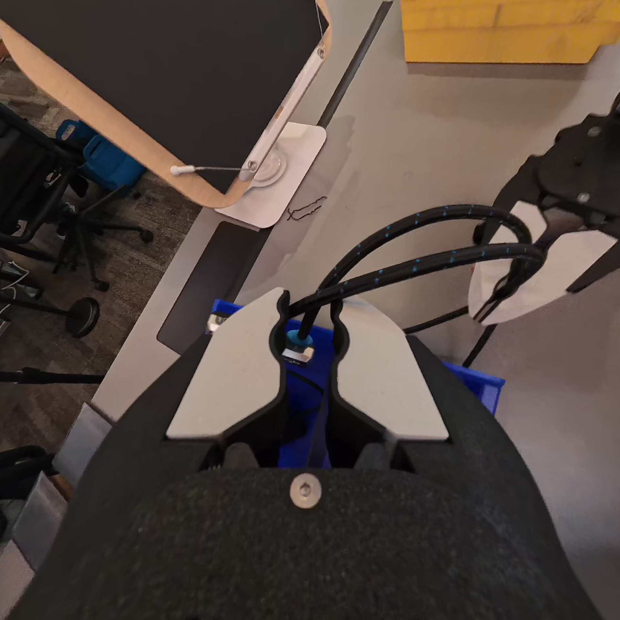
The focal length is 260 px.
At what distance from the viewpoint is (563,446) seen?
0.27 metres

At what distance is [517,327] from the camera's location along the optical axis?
1.018ft

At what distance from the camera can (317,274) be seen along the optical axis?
0.41 metres

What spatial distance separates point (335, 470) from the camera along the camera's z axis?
0.171 feet

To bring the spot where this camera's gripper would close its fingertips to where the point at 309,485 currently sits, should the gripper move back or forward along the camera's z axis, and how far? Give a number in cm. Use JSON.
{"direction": "back", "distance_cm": 9.2}

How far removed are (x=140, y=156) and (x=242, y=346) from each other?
11.97 inches

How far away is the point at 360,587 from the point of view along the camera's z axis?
3.8 cm

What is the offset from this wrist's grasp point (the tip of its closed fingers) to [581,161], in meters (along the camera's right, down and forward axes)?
(0.182, -0.089, 0.030)

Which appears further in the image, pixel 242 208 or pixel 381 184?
pixel 242 208

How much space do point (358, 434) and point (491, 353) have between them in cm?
31.8

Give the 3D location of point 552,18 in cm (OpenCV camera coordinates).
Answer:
(32.0, -38.4, 34.3)

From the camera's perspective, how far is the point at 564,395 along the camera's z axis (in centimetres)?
28.1

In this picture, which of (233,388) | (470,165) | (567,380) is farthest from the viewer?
(470,165)

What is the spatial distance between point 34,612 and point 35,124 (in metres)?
4.04

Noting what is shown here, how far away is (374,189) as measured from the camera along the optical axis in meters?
0.42

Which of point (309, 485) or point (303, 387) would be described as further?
point (303, 387)

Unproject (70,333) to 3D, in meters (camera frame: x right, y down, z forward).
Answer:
(-1.376, 0.137, 1.496)

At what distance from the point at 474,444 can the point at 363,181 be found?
0.45 metres

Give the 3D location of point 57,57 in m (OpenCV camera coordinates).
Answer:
(-0.226, -0.225, 0.233)

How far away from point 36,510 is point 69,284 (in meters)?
1.72

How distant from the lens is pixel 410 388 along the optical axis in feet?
0.24

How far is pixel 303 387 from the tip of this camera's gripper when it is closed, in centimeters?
25.0

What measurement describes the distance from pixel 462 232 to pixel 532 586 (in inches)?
15.65

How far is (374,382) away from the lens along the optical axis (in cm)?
7.6

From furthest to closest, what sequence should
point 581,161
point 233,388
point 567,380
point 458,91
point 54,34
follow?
point 458,91 → point 567,380 → point 54,34 → point 581,161 → point 233,388

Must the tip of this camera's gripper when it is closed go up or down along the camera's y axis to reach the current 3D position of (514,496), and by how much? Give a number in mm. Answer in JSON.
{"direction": "down", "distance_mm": 47}

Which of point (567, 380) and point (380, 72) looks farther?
point (380, 72)
